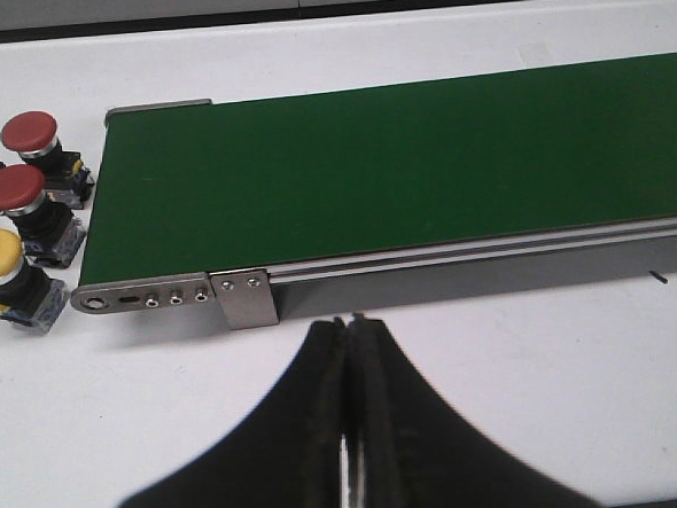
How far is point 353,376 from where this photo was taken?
10.6cm

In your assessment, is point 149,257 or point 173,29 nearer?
point 149,257

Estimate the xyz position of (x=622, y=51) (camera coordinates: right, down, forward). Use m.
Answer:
(0.279, -0.200, 0.545)

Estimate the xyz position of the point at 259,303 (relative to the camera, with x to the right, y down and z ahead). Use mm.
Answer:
(-51, 32, 366)

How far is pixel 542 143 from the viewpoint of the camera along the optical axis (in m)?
0.384

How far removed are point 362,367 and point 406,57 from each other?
0.505m

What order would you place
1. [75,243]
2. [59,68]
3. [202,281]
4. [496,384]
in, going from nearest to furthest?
[202,281], [496,384], [75,243], [59,68]

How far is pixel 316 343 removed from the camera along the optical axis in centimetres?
10.8

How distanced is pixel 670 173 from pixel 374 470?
36.9 centimetres

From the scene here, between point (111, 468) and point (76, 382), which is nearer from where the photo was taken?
point (111, 468)

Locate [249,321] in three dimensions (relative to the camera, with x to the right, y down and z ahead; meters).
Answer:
(-0.060, 0.046, 0.385)

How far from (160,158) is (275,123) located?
8.5cm

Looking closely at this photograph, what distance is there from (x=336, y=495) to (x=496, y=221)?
294mm

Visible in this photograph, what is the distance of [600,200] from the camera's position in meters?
0.355

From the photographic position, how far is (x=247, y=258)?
34.0 cm

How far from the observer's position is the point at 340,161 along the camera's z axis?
0.383m

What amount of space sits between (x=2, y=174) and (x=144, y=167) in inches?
3.60

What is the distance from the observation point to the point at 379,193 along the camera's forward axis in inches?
14.37

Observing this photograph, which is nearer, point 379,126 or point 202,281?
point 202,281

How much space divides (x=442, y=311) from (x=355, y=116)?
15.3 centimetres

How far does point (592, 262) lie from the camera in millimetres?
411

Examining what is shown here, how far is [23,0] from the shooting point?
557 mm

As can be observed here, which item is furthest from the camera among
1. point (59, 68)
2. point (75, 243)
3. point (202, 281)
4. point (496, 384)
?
point (59, 68)
